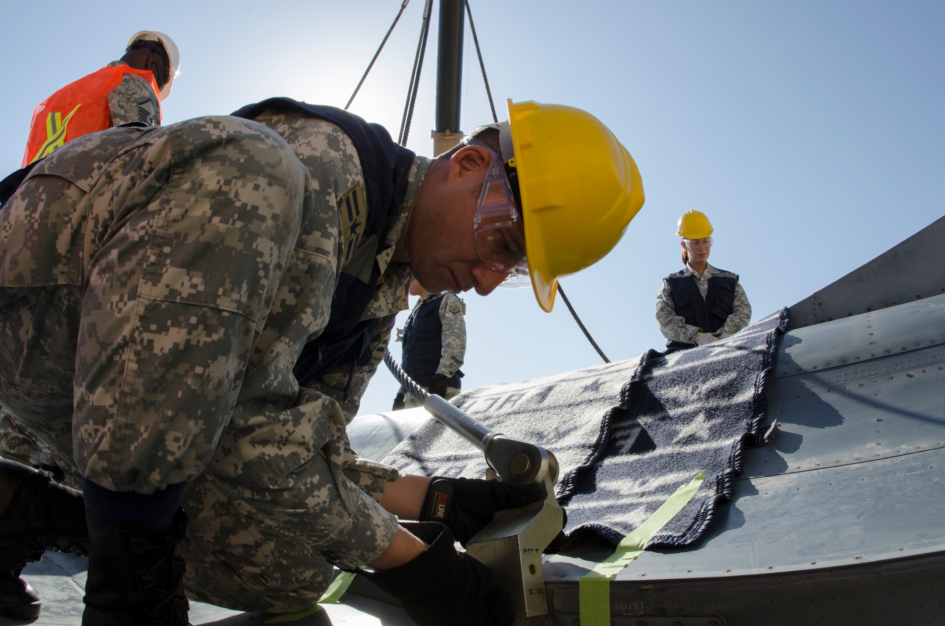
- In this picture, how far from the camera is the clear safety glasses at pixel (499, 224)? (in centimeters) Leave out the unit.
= 117.9
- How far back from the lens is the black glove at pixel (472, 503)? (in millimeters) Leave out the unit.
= 1273
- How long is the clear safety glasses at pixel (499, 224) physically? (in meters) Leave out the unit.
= 0.198
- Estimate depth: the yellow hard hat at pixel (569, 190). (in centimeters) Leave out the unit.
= 120.1
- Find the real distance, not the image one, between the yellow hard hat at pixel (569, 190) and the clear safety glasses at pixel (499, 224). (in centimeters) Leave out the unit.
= 10.8
